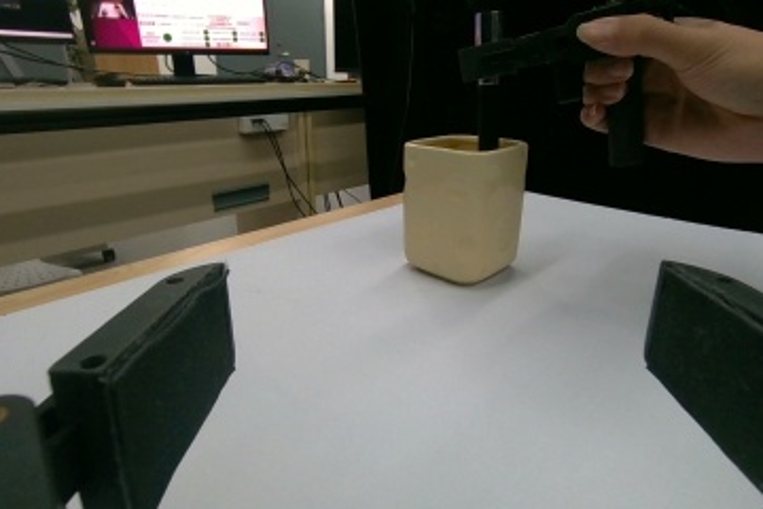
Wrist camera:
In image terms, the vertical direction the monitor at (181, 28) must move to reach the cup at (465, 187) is down.
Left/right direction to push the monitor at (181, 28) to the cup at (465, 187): right.
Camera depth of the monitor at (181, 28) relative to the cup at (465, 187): farther.
